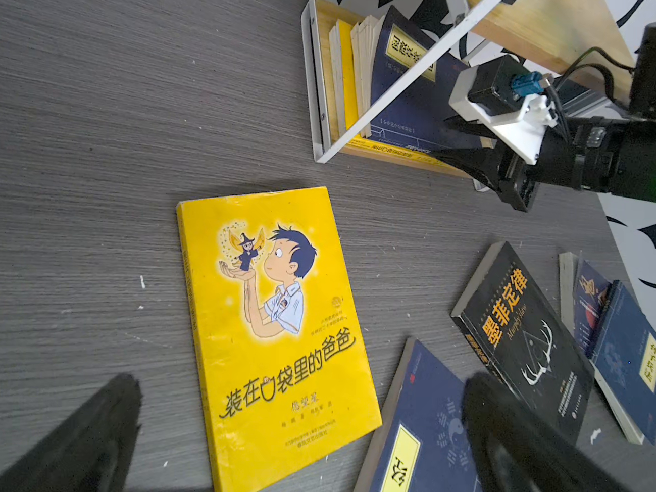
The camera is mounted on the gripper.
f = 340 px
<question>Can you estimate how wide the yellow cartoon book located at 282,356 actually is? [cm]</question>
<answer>About 14.8cm across.</answer>
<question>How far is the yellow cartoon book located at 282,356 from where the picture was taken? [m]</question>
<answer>Approximately 0.284m.</answer>
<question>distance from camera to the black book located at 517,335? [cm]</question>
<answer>Close to 42.6cm.</answer>
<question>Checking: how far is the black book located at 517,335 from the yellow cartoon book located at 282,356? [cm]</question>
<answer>32.3cm or so.</answer>
